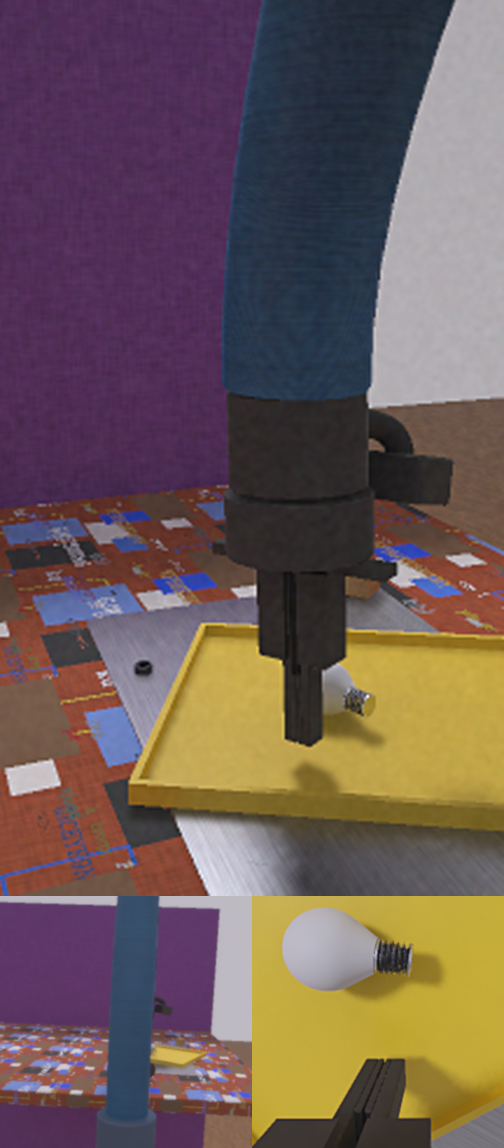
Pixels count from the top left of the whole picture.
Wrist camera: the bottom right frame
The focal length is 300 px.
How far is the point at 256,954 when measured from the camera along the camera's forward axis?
0.396 feet

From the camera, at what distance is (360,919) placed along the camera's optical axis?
0.362 ft

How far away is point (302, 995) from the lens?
12.4cm

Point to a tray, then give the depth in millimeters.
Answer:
(485,906), 101 millimeters

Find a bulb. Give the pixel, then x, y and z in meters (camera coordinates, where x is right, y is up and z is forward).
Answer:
[339,951], at (-0.011, 0.021, 0.090)

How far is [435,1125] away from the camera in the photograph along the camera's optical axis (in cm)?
13.1

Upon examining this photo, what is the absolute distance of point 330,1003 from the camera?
0.12 meters

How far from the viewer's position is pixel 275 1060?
13.5 centimetres

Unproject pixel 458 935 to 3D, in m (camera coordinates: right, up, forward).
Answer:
(0.030, 0.033, 0.106)

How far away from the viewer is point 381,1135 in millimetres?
68

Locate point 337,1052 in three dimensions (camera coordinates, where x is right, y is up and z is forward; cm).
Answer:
(-1.6, -1.2, 13.0)

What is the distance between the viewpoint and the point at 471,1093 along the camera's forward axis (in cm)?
12.8
